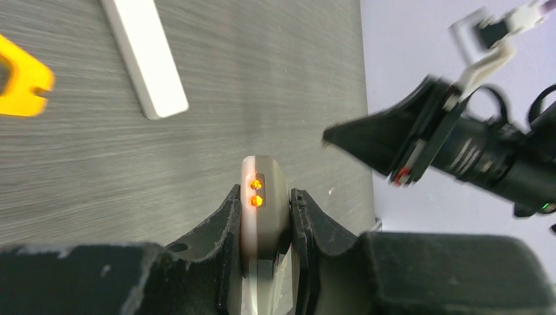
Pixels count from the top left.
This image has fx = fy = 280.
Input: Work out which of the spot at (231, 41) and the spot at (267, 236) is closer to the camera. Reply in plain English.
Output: The spot at (231, 41) and the spot at (267, 236) differ in depth, and the closer of them is the spot at (267, 236).
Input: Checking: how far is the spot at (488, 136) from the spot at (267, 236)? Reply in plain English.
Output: The spot at (267, 236) lies at a distance from the spot at (488, 136) of about 23.0 cm.
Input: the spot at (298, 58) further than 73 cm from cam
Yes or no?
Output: No.
